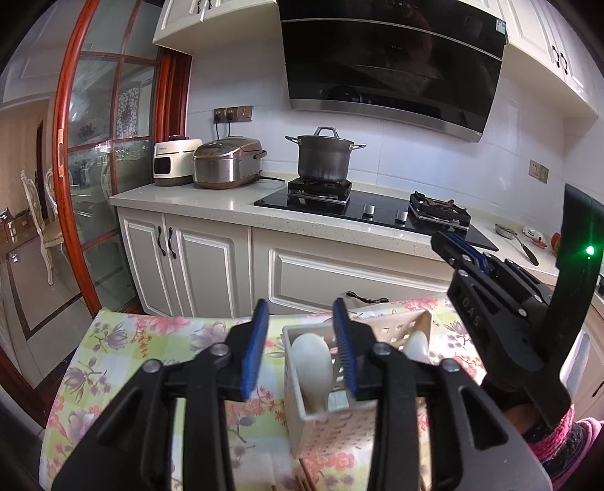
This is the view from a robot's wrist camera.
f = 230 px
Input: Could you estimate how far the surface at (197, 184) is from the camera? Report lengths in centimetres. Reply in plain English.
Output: The image puts the surface at (197, 184) at a depth of 90.0 cm.
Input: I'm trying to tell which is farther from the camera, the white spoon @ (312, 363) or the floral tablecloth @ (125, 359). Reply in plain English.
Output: Of the white spoon @ (312, 363) and the floral tablecloth @ (125, 359), the more remote from the camera is the floral tablecloth.
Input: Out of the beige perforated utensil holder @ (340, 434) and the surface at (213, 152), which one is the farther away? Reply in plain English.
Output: Given the beige perforated utensil holder @ (340, 434) and the surface at (213, 152), the farther one from the lens is the surface at (213, 152).
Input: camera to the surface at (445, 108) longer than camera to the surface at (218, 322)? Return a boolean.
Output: True
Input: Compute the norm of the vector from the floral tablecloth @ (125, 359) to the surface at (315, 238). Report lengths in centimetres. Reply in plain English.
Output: The real-world distance between the floral tablecloth @ (125, 359) and the surface at (315, 238) is approximately 52.4 cm.
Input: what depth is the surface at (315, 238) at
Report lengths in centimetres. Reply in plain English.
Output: The depth at the surface at (315, 238) is 62.5 cm.
